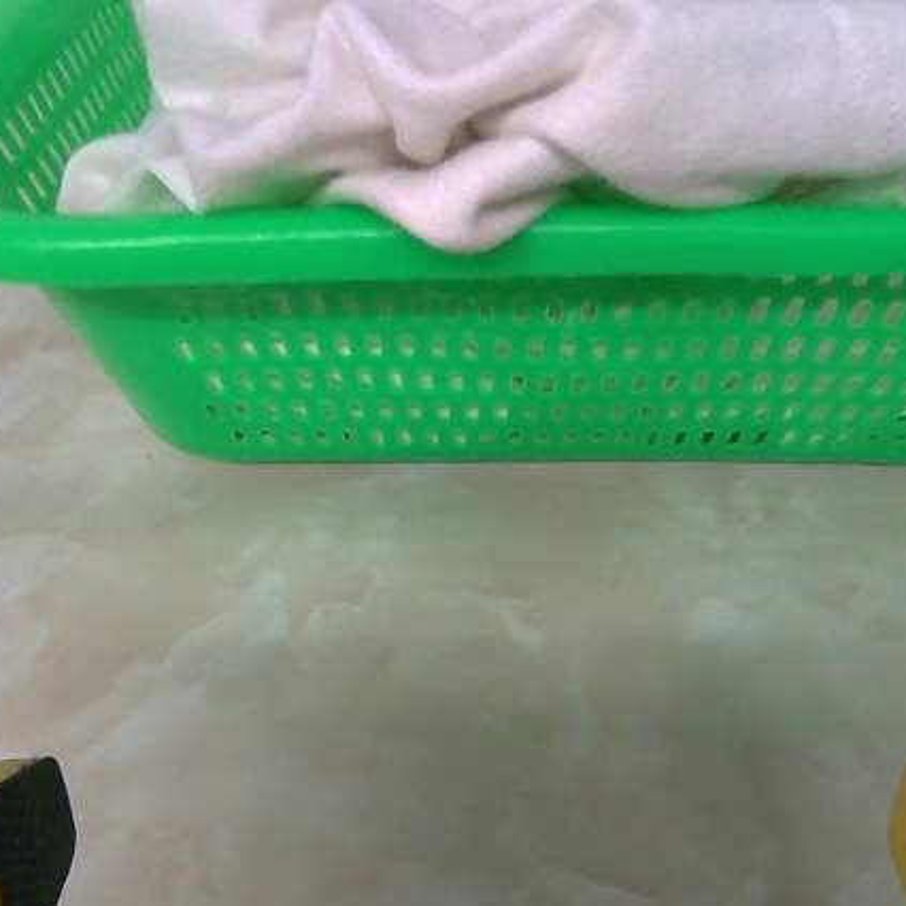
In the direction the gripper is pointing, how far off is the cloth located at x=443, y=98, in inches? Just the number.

2.8

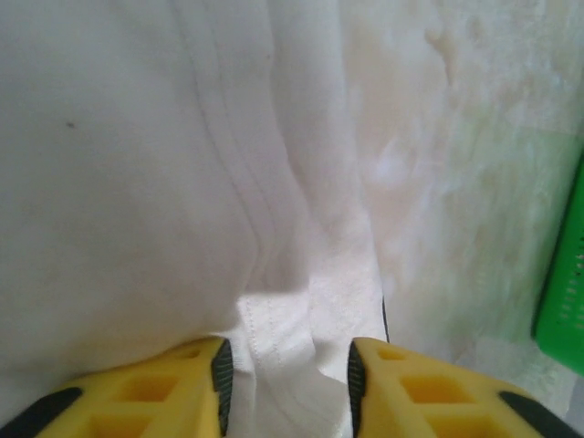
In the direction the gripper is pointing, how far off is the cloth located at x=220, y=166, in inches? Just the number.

0.7

